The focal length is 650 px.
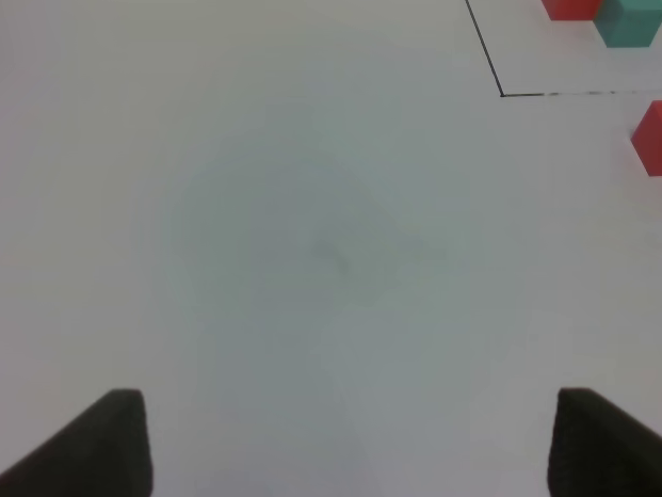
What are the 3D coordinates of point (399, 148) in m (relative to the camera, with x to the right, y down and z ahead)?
(0.047, -0.069, 0.450)

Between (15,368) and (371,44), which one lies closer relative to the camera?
(15,368)

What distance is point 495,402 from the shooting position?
13.56 inches

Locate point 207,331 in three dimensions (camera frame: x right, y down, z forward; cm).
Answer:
(-6.9, 4.6, 36.4)

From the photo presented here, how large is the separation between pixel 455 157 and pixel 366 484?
0.754 feet

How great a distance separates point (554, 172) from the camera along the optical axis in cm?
44.0

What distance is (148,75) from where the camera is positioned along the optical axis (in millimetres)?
487

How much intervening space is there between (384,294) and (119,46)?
294 mm

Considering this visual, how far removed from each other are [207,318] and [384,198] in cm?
13.9

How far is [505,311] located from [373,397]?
0.095m

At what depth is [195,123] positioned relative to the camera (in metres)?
0.459

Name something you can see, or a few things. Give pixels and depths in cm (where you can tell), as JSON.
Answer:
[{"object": "template", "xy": [606, 9]}, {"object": "red block", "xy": [658, 137], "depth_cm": 43.2}]

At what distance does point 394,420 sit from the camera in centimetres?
33.7

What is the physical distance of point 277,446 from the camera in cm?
32.8

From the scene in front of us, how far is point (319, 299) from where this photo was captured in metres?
0.379

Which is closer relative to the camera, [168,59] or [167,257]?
[167,257]

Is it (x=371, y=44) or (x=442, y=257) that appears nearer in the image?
(x=442, y=257)

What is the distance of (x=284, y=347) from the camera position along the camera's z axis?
14.17 inches
